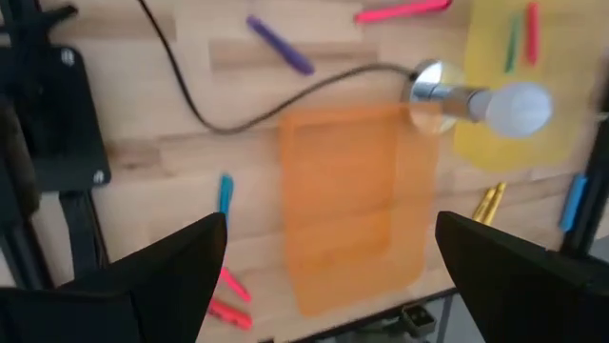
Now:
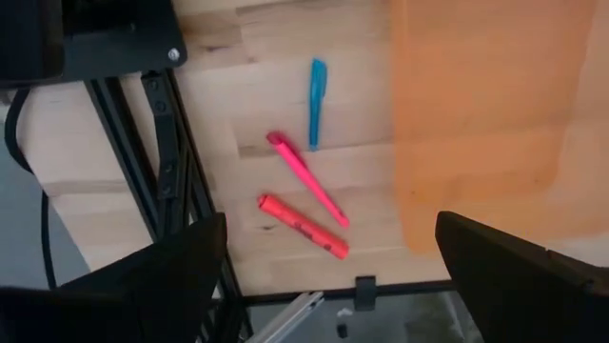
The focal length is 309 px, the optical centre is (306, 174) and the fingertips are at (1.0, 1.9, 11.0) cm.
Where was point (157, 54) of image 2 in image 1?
[81, 178]
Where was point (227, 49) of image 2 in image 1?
[147, 167]
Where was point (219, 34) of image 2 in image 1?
[139, 154]
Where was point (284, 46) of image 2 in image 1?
[197, 165]
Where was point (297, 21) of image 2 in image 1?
[209, 148]
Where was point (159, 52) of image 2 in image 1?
[83, 176]
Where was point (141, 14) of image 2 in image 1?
[69, 144]
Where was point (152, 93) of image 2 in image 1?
[72, 211]
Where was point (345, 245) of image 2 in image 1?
[249, 317]
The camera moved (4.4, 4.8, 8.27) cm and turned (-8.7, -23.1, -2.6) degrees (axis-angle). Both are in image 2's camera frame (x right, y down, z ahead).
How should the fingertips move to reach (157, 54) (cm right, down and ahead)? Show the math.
Match in image 1: (81, 178)
Lens distortion: small
Corrected for the turn = (81, 178) rotated by (8.7, 23.1, 2.6) degrees = (235, 128)
Disparity in x = 235 - 157 = 78 px
Pixels from centre = 235 - 306 = -71 px
Depth = (focal length * move right - pixels from centre * move ahead) / disparity = (309 * 4.4 - (-71) * 8.27) / 78 = (1359.6 - (-587.17)) / 78 = 1946.77 / 78 = 25.0 cm
Right of the camera: about -12.2 cm
Down from the camera: about -9.8 cm
Offset = (right, down, depth) - fingertips = (-12.2, -9.8, 25.0) - (1.0, 1.9, 11.0) = (-13.2, -11.7, 14.0) cm
Between the fingers? no
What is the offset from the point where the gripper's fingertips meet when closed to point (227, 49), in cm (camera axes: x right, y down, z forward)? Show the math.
Match in image 1: (147, 167)
Lens distortion: small
Corrected for the turn = (147, 167) rotated by (8.7, 23.1, 2.6) degrees = (284, 118)
Disparity in y = 118 - 49 = 69 px
Pixels from centre = 118 - 174 = -56 px
Depth = (focal length * move down - pixels from centre * move ahead) / disparity = (309 * 4.8 - (-56) * 8.27) / 69 = (1483.2 - (-463.12)) / 69 = 1946.32 / 69 = 28.2 cm
Right of the camera = (x - centre x) * depth / focal length = (227 - 306) * 28.2 / 309 = -7.2 cm
Down from the camera = (y - centre y) * depth / focal length = (49 - 174) * 28.2 / 309 = -11.4 cm
Offset = (right, down, depth) - fingertips = (-7.2, -11.4, 28.2) - (1.0, 1.9, 11.0) = (-8.2, -13.3, 17.2) cm
Between the fingers? no
